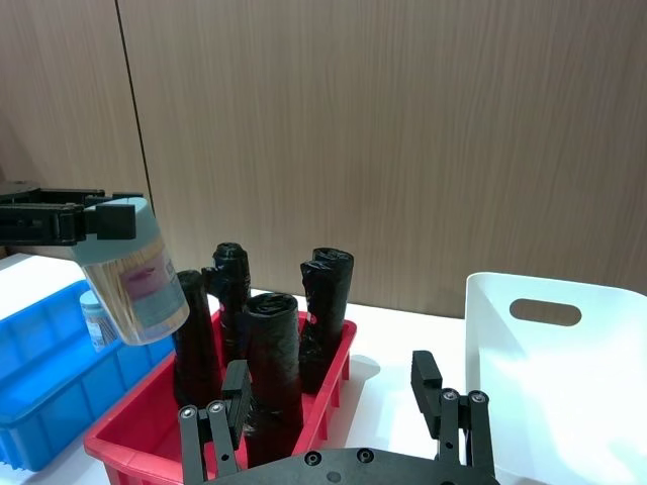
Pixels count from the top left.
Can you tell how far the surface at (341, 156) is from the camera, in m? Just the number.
0.580
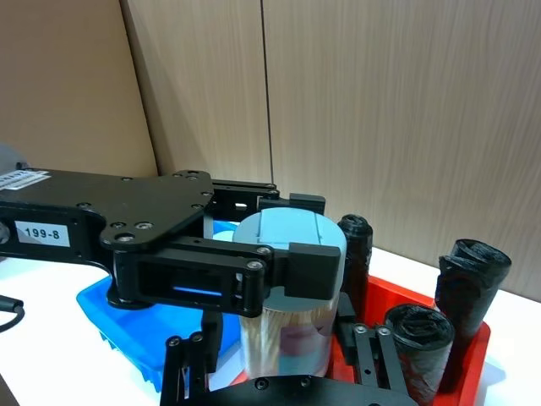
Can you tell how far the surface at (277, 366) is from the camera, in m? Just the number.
0.139
